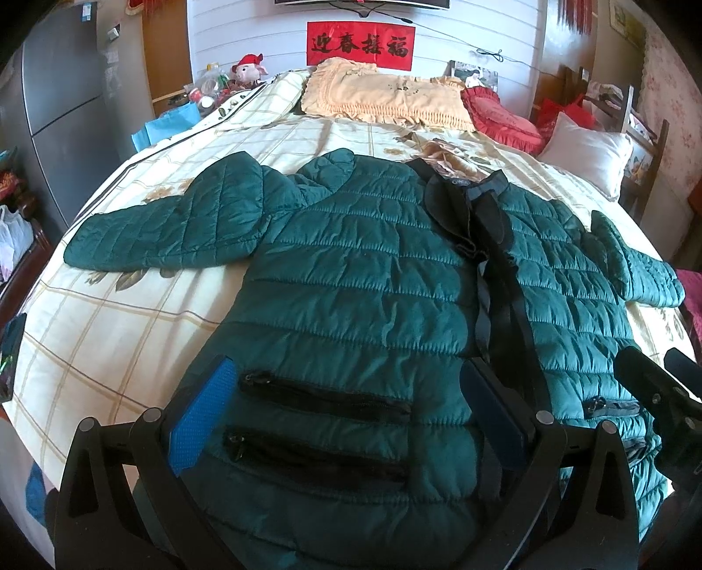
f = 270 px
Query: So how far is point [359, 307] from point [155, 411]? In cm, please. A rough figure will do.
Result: 16
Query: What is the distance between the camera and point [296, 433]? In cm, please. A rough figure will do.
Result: 14
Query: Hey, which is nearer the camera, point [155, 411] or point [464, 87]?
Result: point [155, 411]
